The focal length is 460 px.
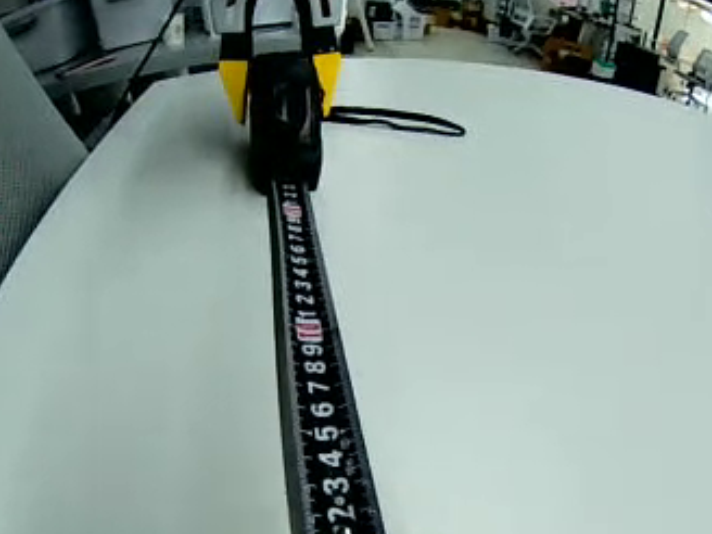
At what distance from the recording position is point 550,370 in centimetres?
18.1

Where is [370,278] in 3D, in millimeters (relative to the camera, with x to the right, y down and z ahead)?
(7, 6, 226)

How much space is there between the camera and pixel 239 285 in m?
0.22

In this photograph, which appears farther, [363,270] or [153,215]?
[153,215]

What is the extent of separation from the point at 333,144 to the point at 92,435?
10.97 inches

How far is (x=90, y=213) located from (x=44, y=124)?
156mm

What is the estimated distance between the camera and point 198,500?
0.435ft

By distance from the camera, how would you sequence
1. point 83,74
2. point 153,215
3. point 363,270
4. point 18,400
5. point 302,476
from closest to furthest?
1. point 302,476
2. point 18,400
3. point 363,270
4. point 153,215
5. point 83,74

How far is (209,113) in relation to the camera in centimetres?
44.0

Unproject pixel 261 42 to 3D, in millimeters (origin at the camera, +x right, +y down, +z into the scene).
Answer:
(-226, -561, 1019)

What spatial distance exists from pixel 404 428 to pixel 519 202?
195 millimetres

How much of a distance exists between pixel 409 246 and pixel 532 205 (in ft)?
0.35

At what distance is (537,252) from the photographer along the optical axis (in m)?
0.25

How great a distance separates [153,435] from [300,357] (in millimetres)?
65

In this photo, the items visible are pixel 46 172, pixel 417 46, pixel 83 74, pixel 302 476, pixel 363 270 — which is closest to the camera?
pixel 302 476

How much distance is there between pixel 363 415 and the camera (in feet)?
0.53

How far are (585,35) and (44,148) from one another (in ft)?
16.34

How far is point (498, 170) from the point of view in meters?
0.33

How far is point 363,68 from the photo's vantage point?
1.914 feet

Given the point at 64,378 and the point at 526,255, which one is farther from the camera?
the point at 526,255

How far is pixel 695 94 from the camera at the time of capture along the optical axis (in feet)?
13.04

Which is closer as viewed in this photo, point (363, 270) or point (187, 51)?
point (363, 270)

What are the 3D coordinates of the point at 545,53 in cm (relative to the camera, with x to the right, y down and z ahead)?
(183.1, -219.5, 393.7)
